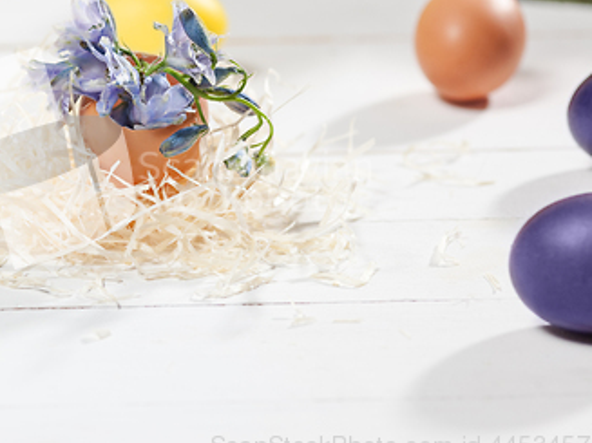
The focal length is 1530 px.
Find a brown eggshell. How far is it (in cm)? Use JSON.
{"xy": [142, 152], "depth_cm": 54.1}
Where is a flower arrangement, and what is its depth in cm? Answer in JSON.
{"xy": [154, 80], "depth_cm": 52.7}
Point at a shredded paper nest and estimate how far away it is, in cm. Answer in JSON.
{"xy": [124, 221], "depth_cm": 53.0}
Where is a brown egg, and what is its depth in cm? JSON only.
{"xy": [469, 38], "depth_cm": 65.1}
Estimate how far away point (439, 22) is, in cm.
65.9
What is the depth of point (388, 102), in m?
0.688
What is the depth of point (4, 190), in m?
0.555
